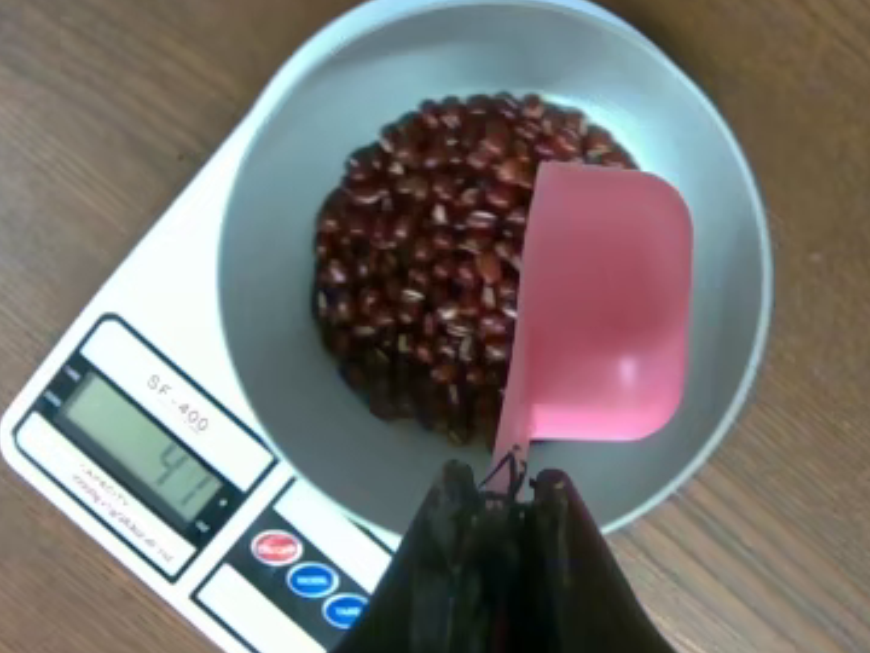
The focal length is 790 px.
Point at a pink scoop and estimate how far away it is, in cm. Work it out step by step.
Pixel: (598, 366)
Edges: (517, 310), (687, 334)
Size in pixels = √((687 − 517)² + (334 − 310)²) = 172 px
True size ≈ 2.6 cm
Depth = focal length × true size ÷ size in pixels = 790 × 2.6 ÷ 172 = 11.9 cm
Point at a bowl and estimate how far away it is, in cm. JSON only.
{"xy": [462, 37], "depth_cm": 18.2}
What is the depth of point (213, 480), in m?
0.23
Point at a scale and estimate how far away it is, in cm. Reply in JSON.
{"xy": [134, 441], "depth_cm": 23.5}
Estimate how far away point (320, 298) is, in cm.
20.1
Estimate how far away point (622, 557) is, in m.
0.25
